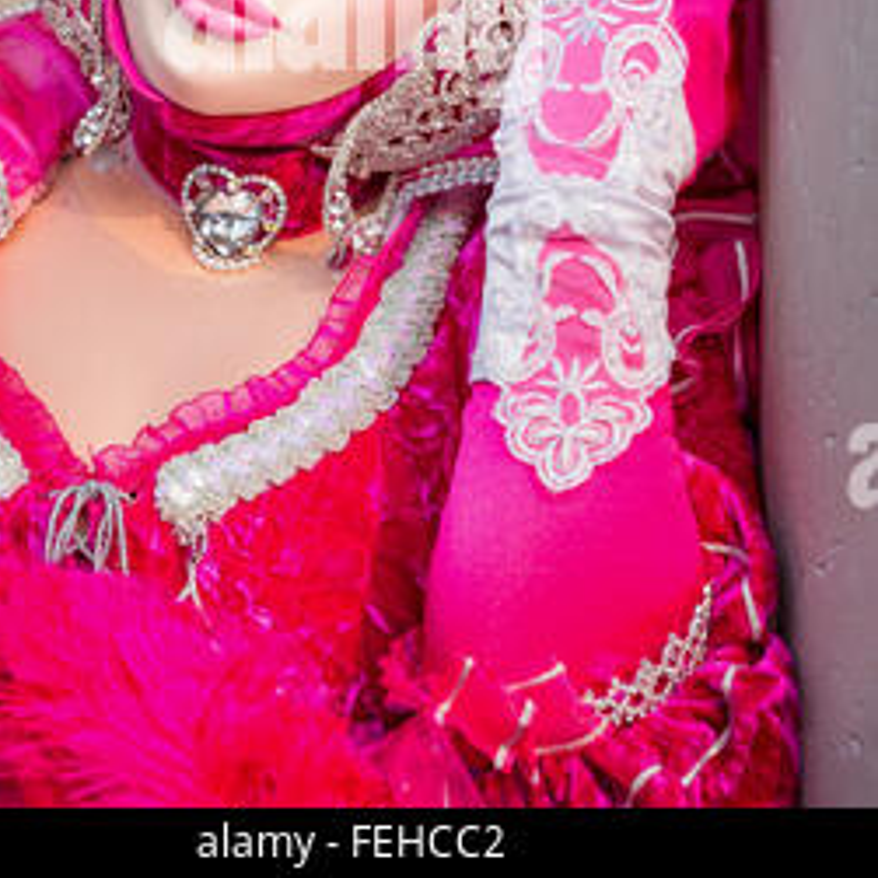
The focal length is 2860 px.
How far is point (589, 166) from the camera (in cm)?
99.9
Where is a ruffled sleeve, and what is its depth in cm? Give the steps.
Location: (624, 722)
Edges: (390, 778), (785, 652)
Apparent span = sqrt((785 - 390)^2 + (778 - 652)^2) = 415 px
True span ≈ 14.3 cm
Depth = focal length * true span / apparent span = 2860 * 14.3 / 415 = 98.5 cm
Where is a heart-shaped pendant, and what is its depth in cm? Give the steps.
Location: (232, 215)
Edges: (183, 187), (274, 236)
Apparent span = sqrt((274 - 183)^2 + (236 - 187)^2) = 103 px
True span ≈ 4.1 cm
Depth = focal length * true span / apparent span = 2860 * 4.1 / 103 = 113.8 cm
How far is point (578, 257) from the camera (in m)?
0.993
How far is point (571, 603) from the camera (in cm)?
98.2
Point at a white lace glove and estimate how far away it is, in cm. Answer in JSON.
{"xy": [606, 173], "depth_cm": 99.8}
